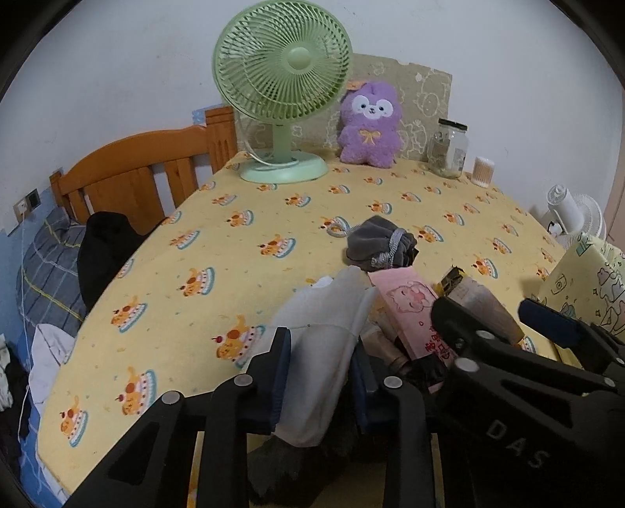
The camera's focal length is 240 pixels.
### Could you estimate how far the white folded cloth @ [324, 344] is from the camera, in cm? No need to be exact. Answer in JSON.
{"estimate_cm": 9}

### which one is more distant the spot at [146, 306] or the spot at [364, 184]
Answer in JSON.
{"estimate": "spot at [364, 184]"}

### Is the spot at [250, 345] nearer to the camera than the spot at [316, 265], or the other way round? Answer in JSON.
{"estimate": "spot at [250, 345]"}

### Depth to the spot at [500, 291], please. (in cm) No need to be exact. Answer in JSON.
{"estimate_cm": 19}

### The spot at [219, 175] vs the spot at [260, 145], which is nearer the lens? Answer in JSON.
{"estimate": "spot at [219, 175]"}

